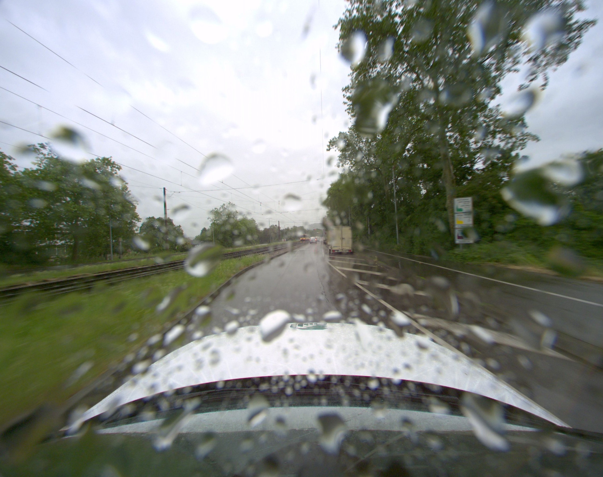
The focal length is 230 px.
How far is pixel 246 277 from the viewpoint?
28.6 feet

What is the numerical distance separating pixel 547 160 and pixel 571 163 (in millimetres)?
34483

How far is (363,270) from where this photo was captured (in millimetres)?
10136

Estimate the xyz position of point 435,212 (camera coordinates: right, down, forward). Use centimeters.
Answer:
(678, -130, 1179)

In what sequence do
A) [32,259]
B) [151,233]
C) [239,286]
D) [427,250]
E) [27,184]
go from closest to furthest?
[239,286] → [427,250] → [27,184] → [32,259] → [151,233]

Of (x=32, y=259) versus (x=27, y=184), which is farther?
(x=32, y=259)

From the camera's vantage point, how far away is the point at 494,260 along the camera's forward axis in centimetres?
917

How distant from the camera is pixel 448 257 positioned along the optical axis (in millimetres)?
11579

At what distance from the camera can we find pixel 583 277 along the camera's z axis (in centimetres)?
590

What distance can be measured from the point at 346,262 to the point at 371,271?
10.7m

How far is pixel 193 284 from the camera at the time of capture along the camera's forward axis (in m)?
5.63

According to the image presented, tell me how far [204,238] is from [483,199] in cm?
6059

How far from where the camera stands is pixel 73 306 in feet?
13.2

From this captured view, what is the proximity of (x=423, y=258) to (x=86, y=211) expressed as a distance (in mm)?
32224

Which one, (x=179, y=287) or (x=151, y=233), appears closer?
(x=179, y=287)

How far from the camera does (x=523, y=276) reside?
9901mm

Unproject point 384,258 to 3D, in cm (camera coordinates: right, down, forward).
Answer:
(468, 126, 1340)

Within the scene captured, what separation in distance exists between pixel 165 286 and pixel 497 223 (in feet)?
45.1

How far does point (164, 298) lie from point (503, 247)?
12.6 metres

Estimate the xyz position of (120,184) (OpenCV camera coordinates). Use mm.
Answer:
(-25843, -7281, 31470)

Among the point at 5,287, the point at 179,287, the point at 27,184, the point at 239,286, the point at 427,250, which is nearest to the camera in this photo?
the point at 179,287

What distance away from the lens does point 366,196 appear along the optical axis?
3096 cm

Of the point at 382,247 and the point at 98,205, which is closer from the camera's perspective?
the point at 382,247
